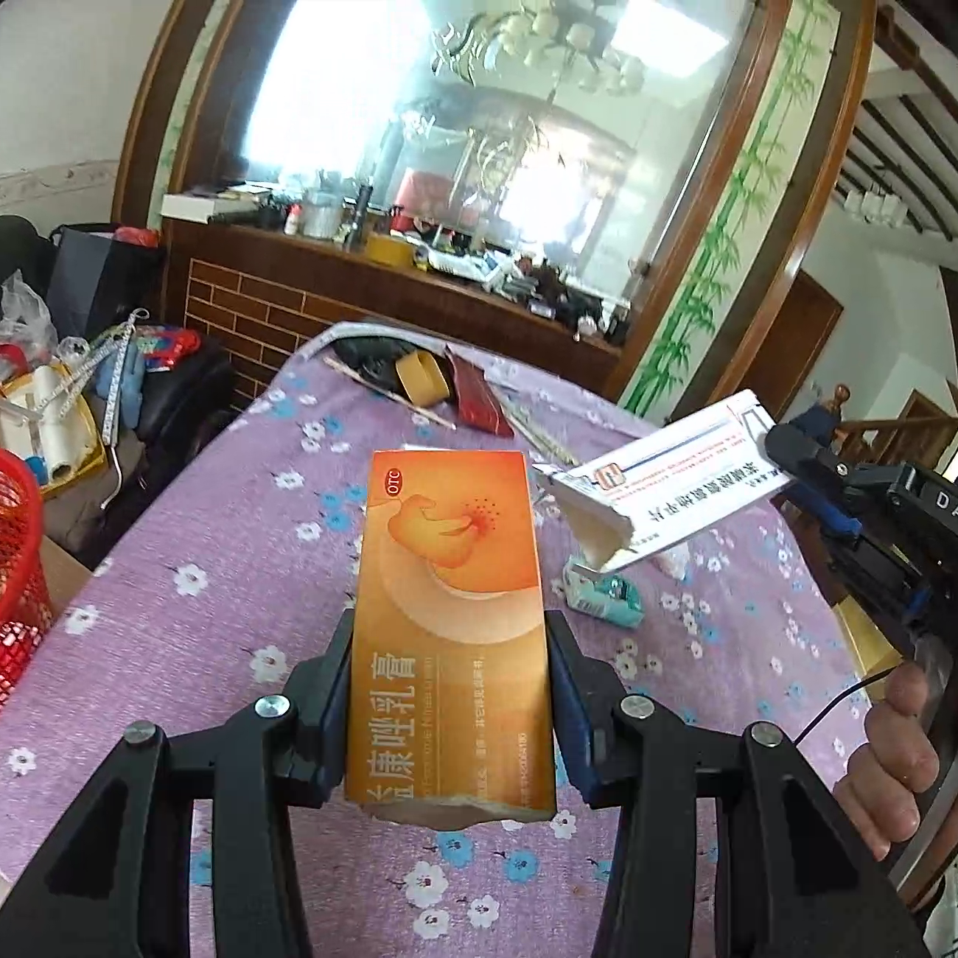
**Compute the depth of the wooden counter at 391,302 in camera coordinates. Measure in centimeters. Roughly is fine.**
~87 cm

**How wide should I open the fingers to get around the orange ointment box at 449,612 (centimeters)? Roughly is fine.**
~4 cm

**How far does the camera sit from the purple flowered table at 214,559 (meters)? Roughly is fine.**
~0.28 m

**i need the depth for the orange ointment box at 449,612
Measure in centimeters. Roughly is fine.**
~10 cm

